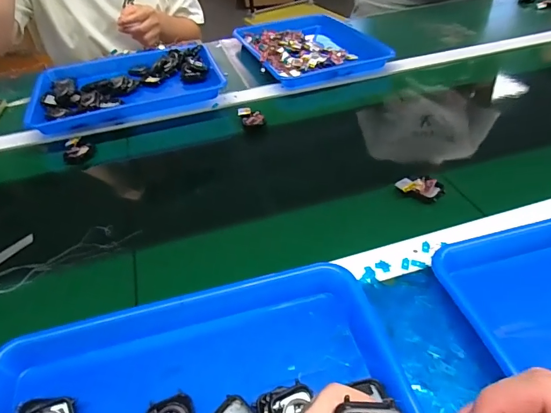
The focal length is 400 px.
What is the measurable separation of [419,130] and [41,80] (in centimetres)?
113.8

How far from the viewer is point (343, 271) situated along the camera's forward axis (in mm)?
392

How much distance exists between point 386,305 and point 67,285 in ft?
1.388

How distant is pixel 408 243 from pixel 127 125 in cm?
49.2

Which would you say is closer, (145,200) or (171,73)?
(171,73)

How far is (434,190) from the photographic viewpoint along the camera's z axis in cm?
50.0

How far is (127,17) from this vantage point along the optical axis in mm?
797

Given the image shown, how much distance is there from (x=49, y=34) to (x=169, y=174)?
0.431 meters

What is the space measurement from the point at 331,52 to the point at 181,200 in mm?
610

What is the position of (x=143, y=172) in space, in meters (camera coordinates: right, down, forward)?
(-0.359, -0.092, 1.092)

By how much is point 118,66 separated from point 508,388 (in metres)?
0.843

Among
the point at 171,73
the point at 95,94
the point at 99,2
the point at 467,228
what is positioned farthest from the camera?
the point at 99,2

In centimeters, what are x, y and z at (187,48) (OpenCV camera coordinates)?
(-17.5, -31.6, 80.3)

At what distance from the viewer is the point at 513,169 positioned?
84.0cm

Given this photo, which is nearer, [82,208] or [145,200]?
[82,208]

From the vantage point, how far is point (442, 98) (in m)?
1.200

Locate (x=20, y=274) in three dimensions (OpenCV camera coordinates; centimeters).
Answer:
(-28.4, 7.5, 44.8)

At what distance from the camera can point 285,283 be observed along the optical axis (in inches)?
15.52

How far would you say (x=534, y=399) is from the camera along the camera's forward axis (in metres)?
0.179

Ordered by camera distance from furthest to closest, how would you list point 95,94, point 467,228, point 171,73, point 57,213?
point 57,213 > point 171,73 > point 95,94 > point 467,228

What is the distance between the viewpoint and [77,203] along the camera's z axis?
1004mm

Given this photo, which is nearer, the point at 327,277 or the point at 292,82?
the point at 327,277

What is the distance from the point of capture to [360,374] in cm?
34.2
